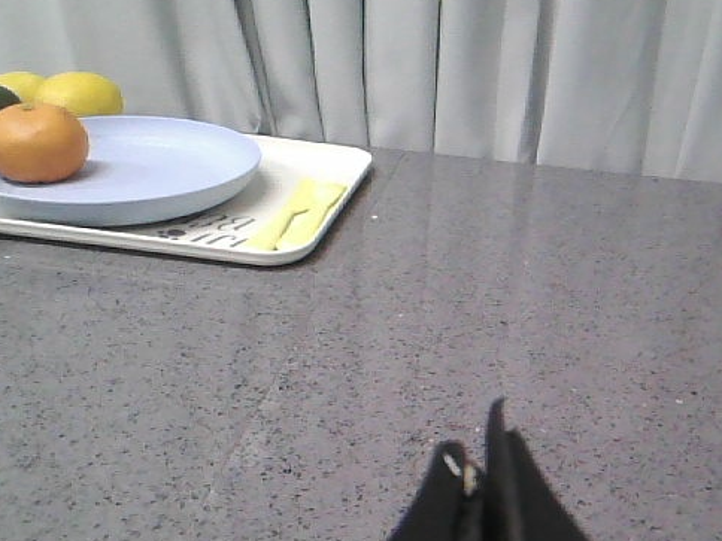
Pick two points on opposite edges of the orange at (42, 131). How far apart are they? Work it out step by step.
Actual span ~ 6.2 cm
Edges: (42, 103), (42, 182)
Span in pixels = 182 - 103 = 79 px
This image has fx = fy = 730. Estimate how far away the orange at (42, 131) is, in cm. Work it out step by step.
Depth = focal length * actual span / span in pixels = 730 * 6.2 / 79 = 57.3 cm
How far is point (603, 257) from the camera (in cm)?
58.8
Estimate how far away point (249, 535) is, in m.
0.304
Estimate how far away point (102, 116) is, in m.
0.691
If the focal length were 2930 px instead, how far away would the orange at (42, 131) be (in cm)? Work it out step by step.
Depth = focal length * actual span / span in pixels = 2930 * 6.2 / 79 = 229.9 cm
